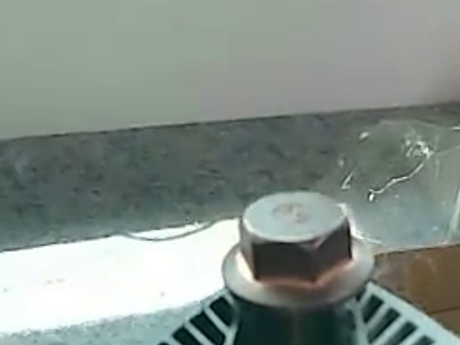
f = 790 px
Q1. From the camera, how far is the bolt @ [296, 236], in cm? Round it. Say it as you would aloud.
A1. Eleven centimetres.

